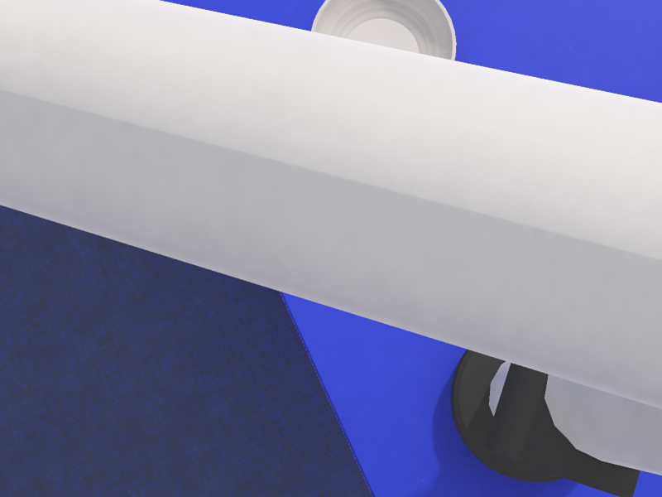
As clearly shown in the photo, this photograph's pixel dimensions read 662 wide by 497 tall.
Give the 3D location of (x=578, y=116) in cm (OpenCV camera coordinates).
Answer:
(6.4, -3.4, 29.0)

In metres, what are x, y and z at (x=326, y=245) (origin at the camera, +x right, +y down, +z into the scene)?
(-0.001, -0.001, 0.308)

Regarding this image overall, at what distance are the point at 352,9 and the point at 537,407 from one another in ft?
1.421

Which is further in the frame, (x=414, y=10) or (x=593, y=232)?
(x=414, y=10)

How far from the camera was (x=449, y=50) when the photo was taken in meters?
0.978

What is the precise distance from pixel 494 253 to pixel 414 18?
747 mm

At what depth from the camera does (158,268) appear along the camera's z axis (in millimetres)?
1933

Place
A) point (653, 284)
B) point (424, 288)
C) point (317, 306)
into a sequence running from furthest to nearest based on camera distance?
1. point (317, 306)
2. point (424, 288)
3. point (653, 284)

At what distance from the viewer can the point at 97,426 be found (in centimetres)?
189.2

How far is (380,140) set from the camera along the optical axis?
29.9 cm

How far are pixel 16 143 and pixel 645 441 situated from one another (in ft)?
1.279

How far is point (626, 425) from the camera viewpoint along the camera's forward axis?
2.021 feet

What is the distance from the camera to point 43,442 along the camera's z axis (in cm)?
188.8

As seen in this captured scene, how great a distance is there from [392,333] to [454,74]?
2.203 ft

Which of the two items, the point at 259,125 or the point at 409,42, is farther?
the point at 409,42

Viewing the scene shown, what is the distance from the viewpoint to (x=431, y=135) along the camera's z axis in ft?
0.967

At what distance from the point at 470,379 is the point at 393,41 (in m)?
0.311

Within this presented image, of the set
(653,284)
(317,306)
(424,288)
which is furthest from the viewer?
(317,306)

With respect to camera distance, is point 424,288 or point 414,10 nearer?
point 424,288

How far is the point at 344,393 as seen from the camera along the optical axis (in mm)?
963

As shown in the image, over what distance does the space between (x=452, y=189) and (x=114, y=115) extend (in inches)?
4.18

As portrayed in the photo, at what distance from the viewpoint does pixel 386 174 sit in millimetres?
296

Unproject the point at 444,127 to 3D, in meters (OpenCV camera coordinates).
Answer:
(0.030, -0.032, 0.295)
